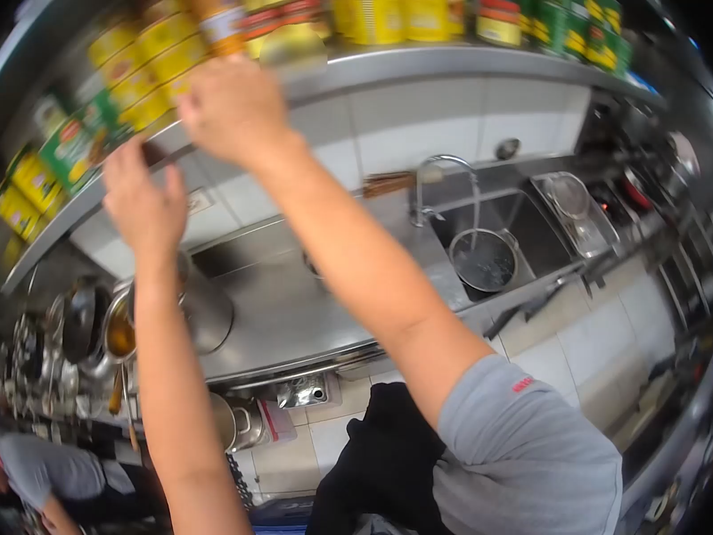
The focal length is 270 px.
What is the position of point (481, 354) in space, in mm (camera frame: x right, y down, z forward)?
(124, 84, 240)

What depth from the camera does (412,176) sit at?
0.768m

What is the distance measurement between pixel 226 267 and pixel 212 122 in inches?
36.86

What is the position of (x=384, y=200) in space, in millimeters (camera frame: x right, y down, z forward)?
(88, -210, 843)

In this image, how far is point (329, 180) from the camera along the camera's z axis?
0.828 feet

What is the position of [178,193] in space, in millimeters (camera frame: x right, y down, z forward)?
(-205, -88, 260)

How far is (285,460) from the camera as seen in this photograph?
1168mm

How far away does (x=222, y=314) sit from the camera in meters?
0.762

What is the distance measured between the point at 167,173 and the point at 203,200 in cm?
45.6

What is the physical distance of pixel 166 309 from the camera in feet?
0.746

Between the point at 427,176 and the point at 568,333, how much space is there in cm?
136.8

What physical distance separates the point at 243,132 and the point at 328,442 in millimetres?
1442

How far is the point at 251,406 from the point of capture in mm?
1067

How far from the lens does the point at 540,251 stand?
1.940 m

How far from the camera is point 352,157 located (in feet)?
2.341

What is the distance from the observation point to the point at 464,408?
0.198 metres
